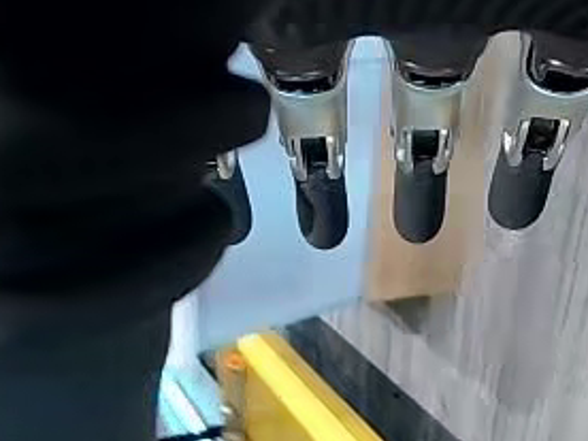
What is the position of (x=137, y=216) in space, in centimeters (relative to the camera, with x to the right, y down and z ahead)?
(-1.4, 0.0, 6.5)

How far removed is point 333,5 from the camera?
0.082 metres

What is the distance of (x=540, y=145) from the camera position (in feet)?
0.499

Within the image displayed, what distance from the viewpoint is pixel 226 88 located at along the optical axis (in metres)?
0.067

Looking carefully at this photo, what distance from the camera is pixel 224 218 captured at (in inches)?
2.85

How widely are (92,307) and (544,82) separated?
0.101 metres

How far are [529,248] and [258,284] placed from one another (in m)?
0.320

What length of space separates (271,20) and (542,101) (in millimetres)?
73

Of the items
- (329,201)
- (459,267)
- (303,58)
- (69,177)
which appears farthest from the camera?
(459,267)

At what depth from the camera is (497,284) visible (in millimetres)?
826

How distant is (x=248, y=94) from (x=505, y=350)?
82.6 centimetres

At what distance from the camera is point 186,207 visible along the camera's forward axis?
0.068m

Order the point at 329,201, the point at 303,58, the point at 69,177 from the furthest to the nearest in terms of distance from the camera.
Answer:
the point at 329,201
the point at 303,58
the point at 69,177

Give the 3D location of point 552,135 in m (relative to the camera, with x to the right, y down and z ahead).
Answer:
(0.057, -0.019, 0.148)

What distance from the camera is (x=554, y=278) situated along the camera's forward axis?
0.742 meters

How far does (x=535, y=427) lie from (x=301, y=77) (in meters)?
0.770

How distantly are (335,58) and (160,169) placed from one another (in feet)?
0.287

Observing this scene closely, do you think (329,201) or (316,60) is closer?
(316,60)

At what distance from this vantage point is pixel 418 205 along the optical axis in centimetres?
19.7

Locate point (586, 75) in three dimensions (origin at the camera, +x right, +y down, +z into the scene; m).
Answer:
(0.053, -0.026, 0.121)

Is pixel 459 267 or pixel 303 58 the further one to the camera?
pixel 459 267

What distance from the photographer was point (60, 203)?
2.37 inches

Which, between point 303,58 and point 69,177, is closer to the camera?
point 69,177
